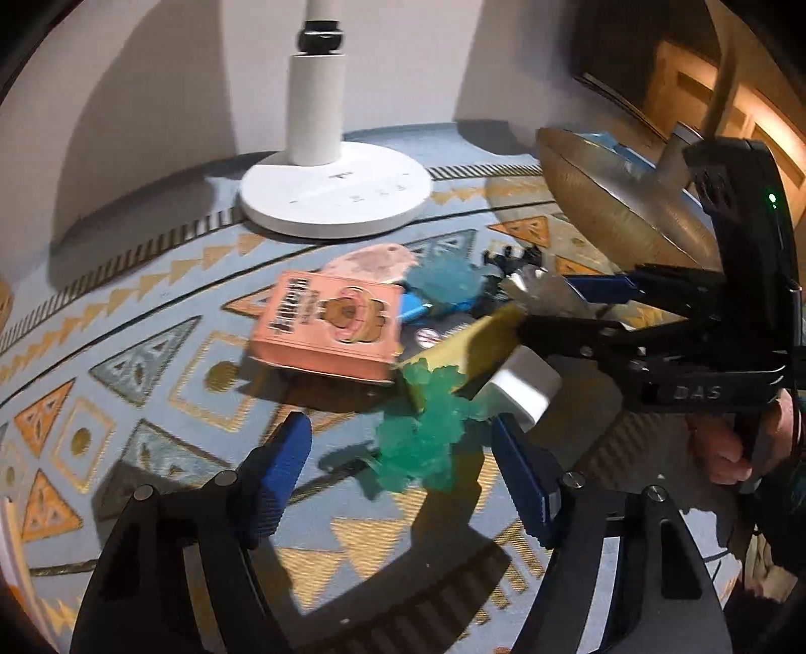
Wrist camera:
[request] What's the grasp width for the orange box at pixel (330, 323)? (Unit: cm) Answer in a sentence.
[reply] The real width of the orange box at pixel (330, 323) is roughly 5.6 centimeters.
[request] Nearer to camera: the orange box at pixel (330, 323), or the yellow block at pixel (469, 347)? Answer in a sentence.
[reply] Between the yellow block at pixel (469, 347) and the orange box at pixel (330, 323), the nearer to the camera turns out to be the orange box.
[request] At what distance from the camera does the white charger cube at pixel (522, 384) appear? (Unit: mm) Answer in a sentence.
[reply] The estimated depth of the white charger cube at pixel (522, 384) from the camera is 118 millimeters.
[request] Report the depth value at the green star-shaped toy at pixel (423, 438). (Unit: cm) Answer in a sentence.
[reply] From where the picture was taken, the green star-shaped toy at pixel (423, 438) is about 10.3 centimeters away.
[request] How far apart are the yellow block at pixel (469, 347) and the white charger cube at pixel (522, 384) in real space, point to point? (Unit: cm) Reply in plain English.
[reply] Straight-line distance, the yellow block at pixel (469, 347) to the white charger cube at pixel (522, 384): 3.0 centimeters.
